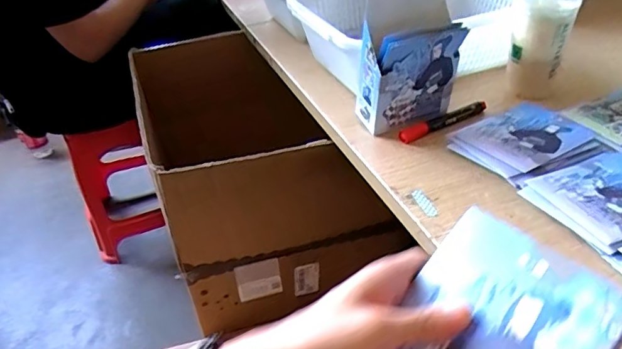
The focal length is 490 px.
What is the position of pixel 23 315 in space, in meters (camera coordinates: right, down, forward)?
(-0.853, 0.419, 1.443)

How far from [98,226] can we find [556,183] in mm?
1454

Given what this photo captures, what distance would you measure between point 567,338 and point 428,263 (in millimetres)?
90

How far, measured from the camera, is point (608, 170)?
20.64 inches

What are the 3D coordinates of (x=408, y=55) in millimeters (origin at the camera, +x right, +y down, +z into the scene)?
(114, -138, 565)

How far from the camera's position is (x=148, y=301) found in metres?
1.426

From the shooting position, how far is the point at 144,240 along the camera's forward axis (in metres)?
1.576

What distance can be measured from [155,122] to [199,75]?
0.497 feet

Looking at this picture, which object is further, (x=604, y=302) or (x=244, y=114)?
(x=244, y=114)

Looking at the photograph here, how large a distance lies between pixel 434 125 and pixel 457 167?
0.084 m

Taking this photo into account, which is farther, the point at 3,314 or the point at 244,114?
the point at 3,314

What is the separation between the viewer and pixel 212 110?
1226mm

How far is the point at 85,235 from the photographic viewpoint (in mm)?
1673

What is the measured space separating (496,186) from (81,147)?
4.089 feet

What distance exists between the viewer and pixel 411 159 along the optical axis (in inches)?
23.75

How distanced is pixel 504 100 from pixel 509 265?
48.6 centimetres

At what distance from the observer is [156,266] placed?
163.2 centimetres

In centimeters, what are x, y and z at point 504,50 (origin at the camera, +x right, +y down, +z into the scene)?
(29.0, -18.5, 72.7)

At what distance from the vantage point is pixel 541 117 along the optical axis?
62.0 cm

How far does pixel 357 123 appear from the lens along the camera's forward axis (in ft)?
2.297

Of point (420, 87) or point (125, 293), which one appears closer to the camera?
point (420, 87)

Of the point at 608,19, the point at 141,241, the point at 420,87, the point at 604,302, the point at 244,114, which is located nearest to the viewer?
the point at 604,302

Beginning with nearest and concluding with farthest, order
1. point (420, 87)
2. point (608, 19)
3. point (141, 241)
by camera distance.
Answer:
point (420, 87) → point (608, 19) → point (141, 241)
